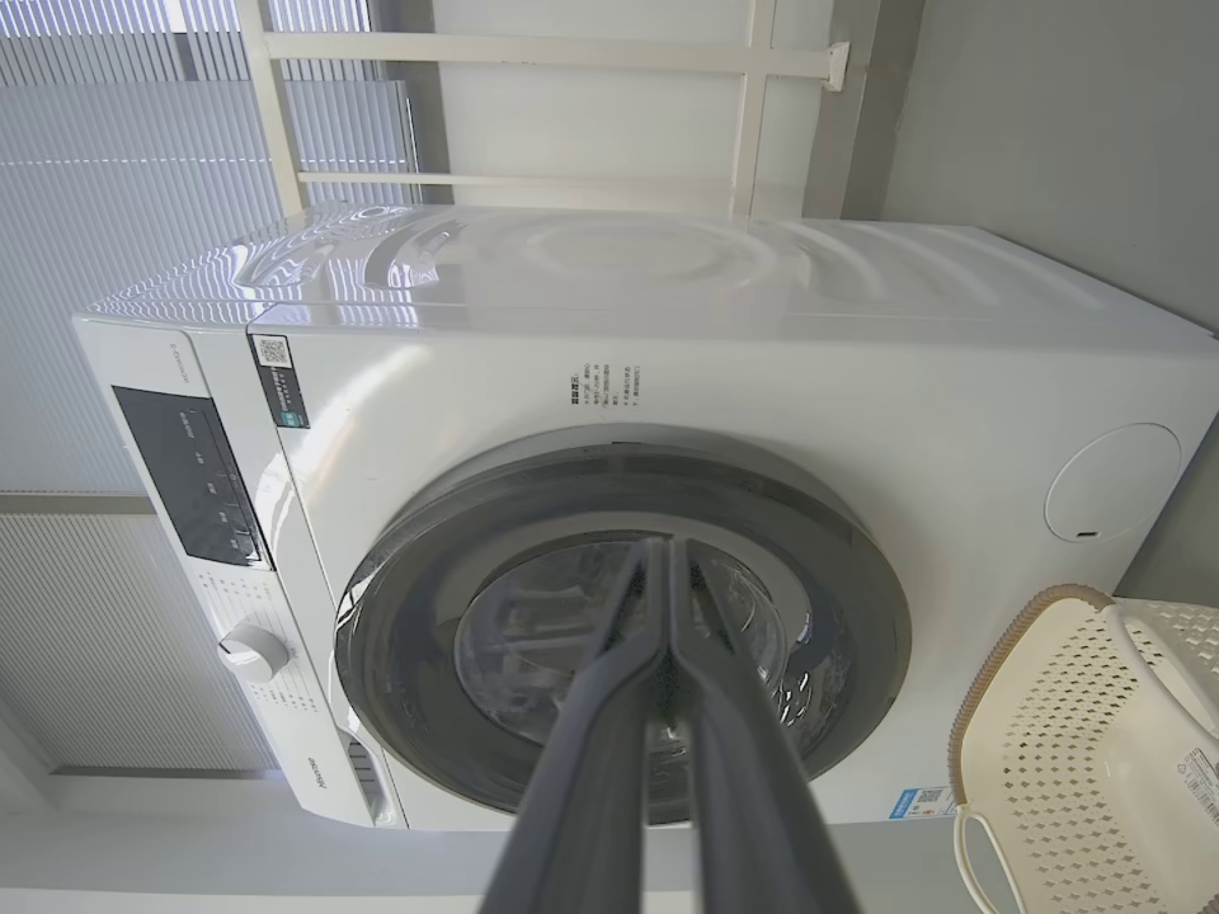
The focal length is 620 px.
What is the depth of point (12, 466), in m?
1.22
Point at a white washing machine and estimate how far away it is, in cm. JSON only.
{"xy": [442, 395], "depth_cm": 36.4}
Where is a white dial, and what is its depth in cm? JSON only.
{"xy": [250, 649], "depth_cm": 45.8}
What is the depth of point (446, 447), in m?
0.38
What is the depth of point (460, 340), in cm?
35.1
